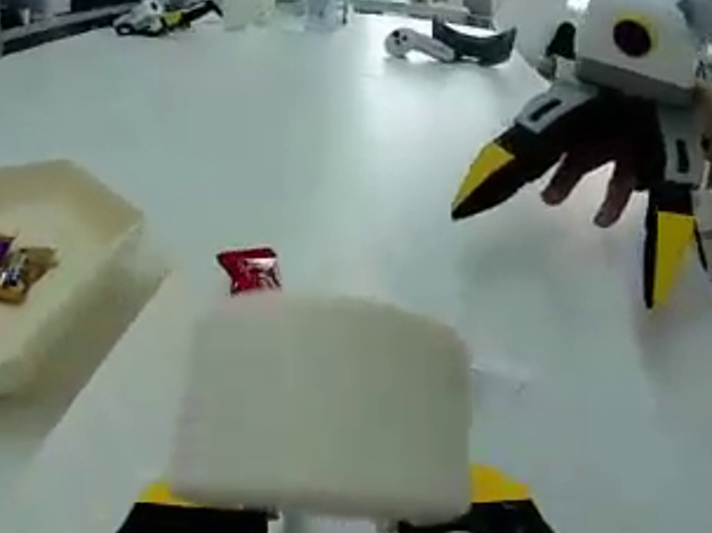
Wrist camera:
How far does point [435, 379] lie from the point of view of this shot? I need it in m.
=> 0.086m
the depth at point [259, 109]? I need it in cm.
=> 50.3cm
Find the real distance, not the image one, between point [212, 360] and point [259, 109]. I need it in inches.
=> 18.3in
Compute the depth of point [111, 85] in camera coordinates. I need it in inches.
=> 23.1in
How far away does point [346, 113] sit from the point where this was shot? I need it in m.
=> 0.514m
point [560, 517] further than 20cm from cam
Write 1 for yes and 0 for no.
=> 0
